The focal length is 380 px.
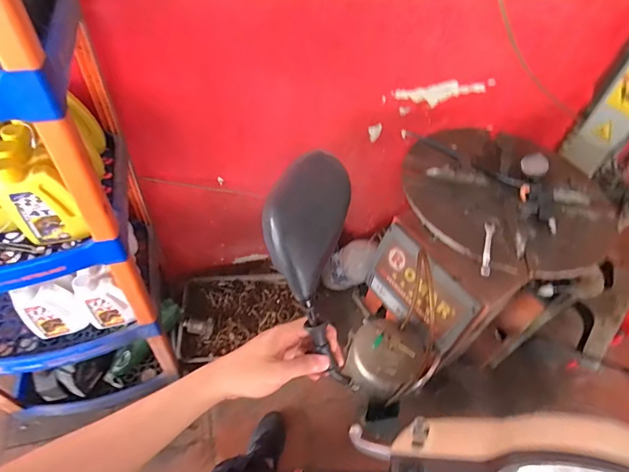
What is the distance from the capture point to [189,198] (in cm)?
126.6

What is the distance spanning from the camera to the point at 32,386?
1.171m

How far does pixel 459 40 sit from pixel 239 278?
112.5 centimetres

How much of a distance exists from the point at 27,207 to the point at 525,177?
1.113m

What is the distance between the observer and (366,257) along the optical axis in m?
1.382

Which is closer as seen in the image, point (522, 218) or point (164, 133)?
point (522, 218)

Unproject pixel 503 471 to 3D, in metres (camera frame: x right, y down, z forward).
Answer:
(0.187, 0.234, 0.381)

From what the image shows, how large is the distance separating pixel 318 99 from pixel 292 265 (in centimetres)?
92.7

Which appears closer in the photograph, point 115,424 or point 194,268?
point 115,424

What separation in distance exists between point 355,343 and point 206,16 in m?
0.940

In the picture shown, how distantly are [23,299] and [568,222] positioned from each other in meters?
1.293

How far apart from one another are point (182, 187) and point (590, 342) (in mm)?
1340

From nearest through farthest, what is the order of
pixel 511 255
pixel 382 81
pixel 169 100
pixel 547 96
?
pixel 511 255 → pixel 169 100 → pixel 382 81 → pixel 547 96

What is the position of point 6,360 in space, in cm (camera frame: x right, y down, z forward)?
(-77.4, 31.3, 96.6)

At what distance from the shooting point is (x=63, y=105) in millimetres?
579

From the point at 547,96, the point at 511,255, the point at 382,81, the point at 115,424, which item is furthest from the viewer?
the point at 547,96

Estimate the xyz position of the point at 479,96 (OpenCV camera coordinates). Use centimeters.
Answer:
(55.2, -46.6, 128.5)

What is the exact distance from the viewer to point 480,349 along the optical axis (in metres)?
1.306

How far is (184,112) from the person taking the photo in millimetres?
1055

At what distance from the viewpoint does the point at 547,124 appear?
1.638 meters

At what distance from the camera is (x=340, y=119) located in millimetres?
1261

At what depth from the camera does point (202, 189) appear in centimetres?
125.7

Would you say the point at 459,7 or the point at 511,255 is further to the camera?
the point at 459,7
